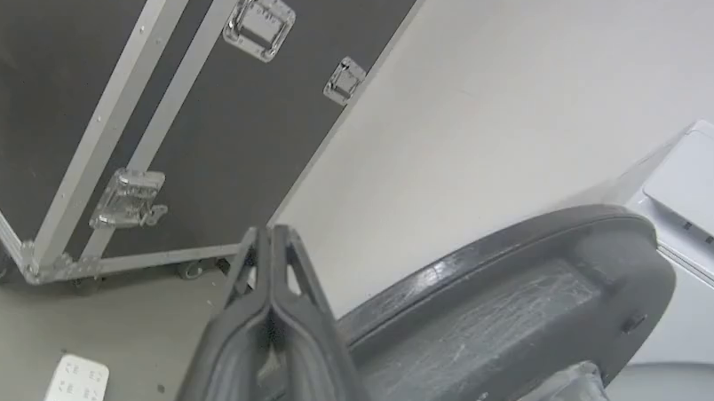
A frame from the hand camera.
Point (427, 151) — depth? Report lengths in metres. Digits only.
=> 1.164
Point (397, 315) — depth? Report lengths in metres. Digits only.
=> 0.181
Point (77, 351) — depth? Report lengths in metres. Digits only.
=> 0.800
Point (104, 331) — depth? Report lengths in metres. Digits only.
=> 0.894
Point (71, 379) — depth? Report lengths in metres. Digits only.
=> 0.719
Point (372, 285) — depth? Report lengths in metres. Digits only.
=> 1.227
